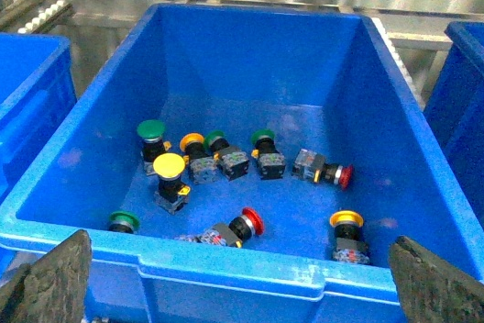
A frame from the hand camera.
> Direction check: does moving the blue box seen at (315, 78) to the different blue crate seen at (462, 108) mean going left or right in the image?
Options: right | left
right
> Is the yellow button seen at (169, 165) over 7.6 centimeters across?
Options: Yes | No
No
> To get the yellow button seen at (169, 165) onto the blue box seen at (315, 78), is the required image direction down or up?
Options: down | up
up
